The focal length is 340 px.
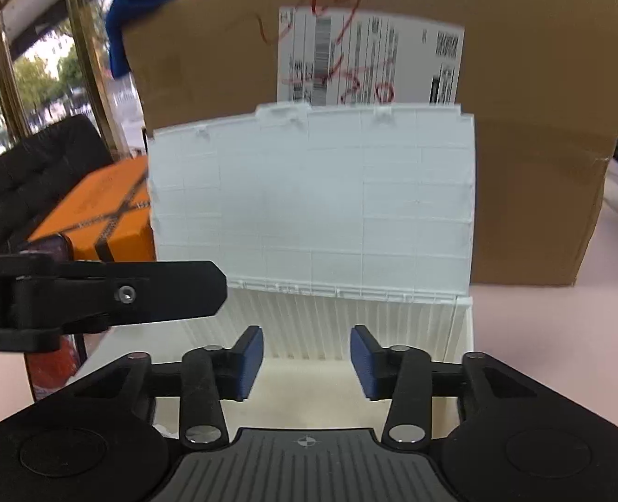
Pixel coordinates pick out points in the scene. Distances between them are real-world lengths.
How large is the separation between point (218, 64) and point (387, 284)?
0.693ft

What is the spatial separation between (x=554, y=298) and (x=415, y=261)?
0.655ft

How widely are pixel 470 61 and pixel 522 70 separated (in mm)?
40

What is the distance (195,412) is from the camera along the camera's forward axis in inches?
2.47

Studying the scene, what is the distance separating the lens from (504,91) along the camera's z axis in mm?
199

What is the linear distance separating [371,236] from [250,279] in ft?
0.273

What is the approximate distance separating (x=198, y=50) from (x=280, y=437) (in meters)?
0.283

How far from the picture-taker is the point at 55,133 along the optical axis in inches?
57.02

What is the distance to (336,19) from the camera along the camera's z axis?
0.205m

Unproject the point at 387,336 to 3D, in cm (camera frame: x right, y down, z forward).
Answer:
(4.8, 5.2, 20.4)

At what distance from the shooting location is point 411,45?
202mm

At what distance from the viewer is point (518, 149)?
0.220 meters

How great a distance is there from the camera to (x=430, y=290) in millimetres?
187

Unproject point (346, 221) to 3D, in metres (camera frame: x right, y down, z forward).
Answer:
(0.021, -0.017, 0.194)

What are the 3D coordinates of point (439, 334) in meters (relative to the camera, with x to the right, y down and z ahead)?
(0.077, 0.049, 0.190)

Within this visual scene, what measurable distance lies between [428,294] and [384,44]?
6.67 inches

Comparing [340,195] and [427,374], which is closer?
[427,374]

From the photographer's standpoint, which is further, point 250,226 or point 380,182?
point 250,226

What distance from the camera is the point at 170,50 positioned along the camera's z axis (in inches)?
9.64

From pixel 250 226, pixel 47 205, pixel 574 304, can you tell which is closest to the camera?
pixel 250 226

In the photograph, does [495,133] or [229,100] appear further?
[229,100]

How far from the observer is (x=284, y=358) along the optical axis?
10.19 inches

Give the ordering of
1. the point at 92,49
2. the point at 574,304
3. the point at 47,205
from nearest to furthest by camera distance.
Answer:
the point at 574,304 → the point at 47,205 → the point at 92,49
